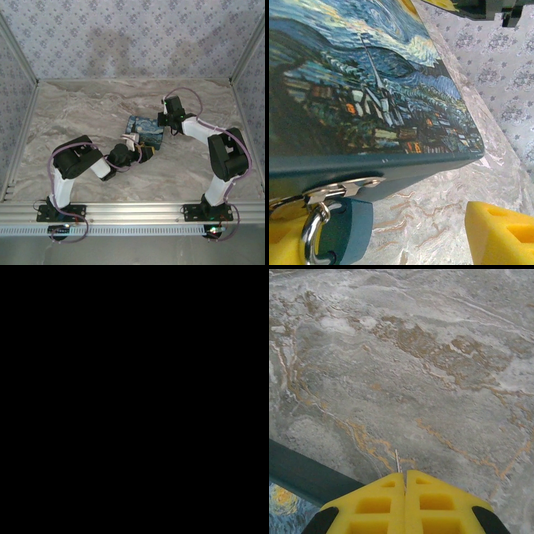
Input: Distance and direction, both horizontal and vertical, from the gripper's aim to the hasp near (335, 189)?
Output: Left by 0.02 m; up by 0.03 m
